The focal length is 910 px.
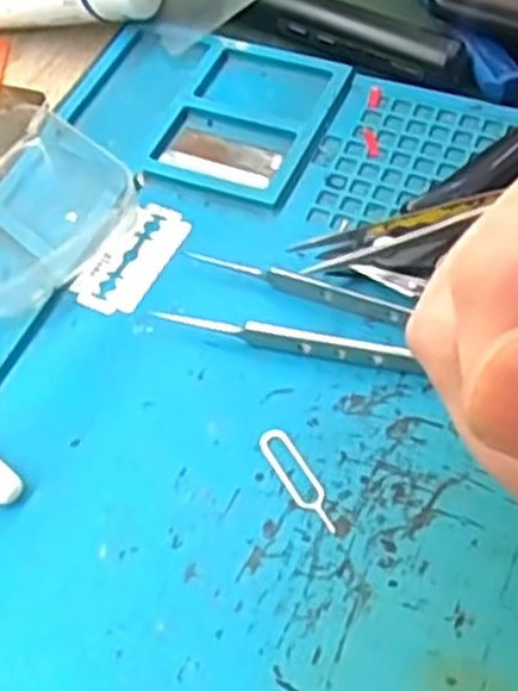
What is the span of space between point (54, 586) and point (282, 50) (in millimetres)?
202

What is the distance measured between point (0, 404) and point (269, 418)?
0.249ft

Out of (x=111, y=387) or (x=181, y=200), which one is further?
(x=181, y=200)

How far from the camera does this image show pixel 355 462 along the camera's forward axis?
0.772ft

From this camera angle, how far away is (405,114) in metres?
0.306

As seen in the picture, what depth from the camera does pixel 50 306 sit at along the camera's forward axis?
10.74 inches

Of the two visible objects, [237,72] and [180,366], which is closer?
[180,366]

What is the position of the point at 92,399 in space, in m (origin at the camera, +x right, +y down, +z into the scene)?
(-0.046, 0.015, 0.254)

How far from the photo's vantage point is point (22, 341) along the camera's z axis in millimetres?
265

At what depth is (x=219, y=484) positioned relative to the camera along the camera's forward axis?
23.6 cm

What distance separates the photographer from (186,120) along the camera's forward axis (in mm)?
314

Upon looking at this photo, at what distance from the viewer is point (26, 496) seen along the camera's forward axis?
24.0 centimetres

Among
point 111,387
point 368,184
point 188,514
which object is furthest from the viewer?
point 368,184

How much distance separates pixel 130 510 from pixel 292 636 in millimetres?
53

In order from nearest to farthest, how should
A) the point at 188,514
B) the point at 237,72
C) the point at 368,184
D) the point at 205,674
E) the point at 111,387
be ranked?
the point at 205,674
the point at 188,514
the point at 111,387
the point at 368,184
the point at 237,72

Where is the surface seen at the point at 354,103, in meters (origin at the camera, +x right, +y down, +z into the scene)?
(0.033, -0.084, 0.312)

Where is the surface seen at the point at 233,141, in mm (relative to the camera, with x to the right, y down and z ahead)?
(-8, -69, 307)

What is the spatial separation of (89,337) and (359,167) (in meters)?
0.103

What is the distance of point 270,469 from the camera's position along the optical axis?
0.236 m

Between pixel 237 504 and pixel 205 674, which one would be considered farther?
pixel 237 504

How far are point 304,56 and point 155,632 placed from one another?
0.205 meters

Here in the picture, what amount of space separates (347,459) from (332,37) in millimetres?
162

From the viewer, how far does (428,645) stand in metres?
0.207
